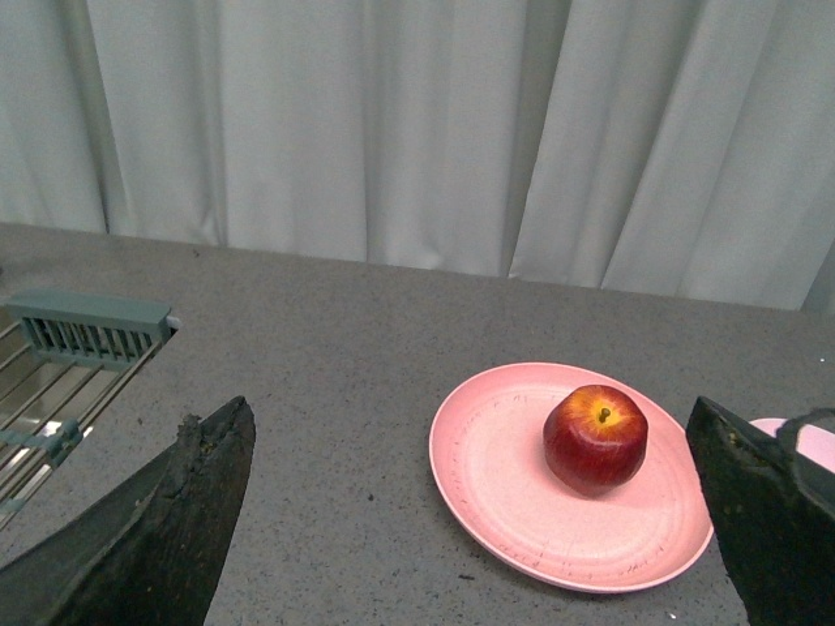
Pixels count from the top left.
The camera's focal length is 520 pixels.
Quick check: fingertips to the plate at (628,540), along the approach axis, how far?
Approximately 17.5 cm.
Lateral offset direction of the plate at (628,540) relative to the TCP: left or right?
Easy: right.
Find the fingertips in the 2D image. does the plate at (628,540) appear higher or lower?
The plate at (628,540) is lower in the 2D image.
